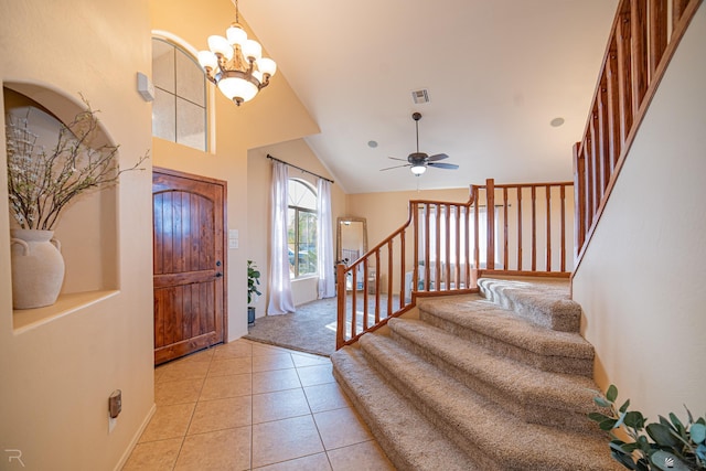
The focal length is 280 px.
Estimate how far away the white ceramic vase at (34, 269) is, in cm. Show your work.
Edge pixels: (36, 229), (39, 308)
Real size ≈ 34.3 cm
Apparent size = √((39 − 36)² + (308 − 229)²) = 79 px
Depth = focal length × real size / apparent size = 280 × 34.3 / 79 = 121.6 cm
